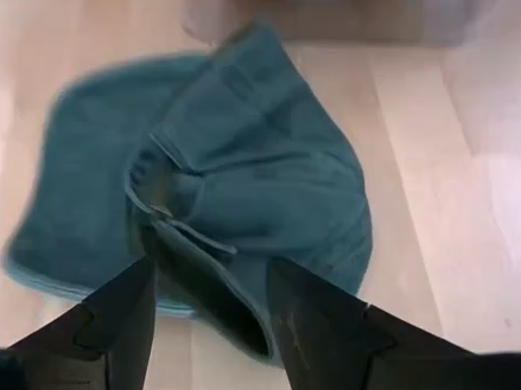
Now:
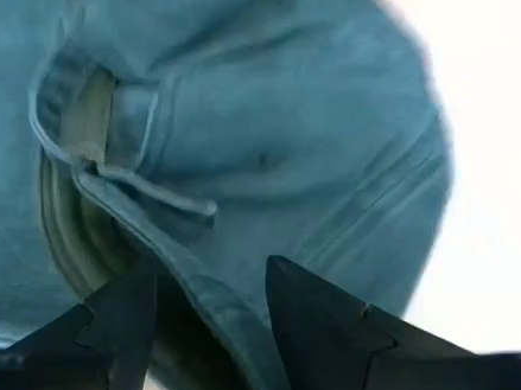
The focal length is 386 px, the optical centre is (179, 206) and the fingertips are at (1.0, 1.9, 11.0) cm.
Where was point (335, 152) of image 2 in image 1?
[305, 229]
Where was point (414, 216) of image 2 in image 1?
[352, 269]
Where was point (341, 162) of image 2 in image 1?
[308, 235]
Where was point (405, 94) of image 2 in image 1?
[347, 198]
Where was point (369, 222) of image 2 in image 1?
[326, 270]
